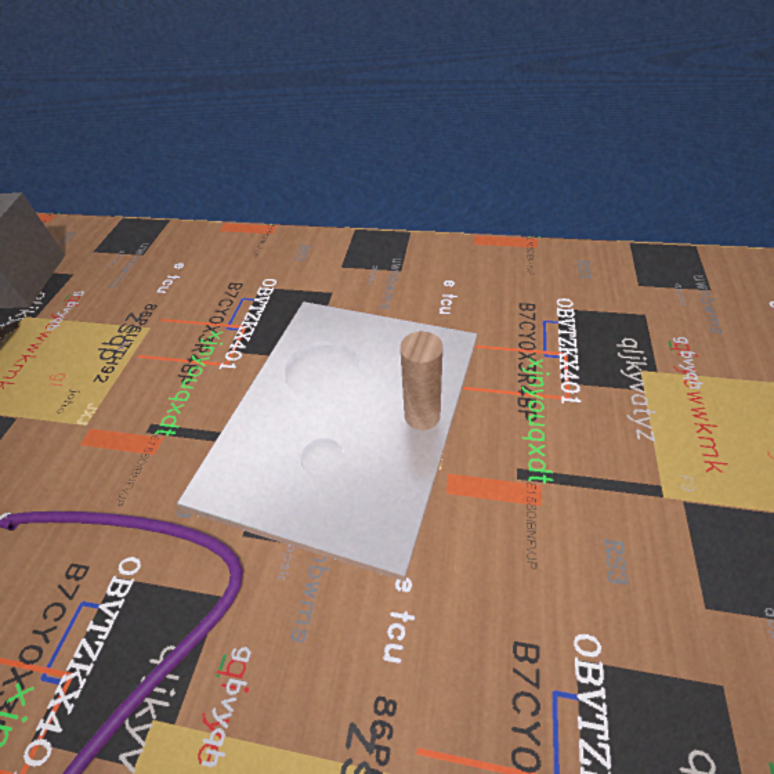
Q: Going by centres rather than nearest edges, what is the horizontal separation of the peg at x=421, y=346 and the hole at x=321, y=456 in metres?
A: 0.059 metres.
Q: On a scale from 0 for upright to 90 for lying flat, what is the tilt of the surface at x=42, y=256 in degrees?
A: 0°.
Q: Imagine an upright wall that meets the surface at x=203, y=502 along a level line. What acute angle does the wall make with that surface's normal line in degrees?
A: 1°.
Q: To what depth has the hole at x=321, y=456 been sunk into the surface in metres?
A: 0.003 metres.
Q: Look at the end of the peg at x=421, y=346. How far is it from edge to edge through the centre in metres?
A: 0.020 metres.
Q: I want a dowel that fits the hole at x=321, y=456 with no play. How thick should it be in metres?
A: 0.023 metres.
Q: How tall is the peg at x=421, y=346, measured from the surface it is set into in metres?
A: 0.056 metres.
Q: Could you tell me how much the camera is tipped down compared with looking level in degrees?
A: 51°.
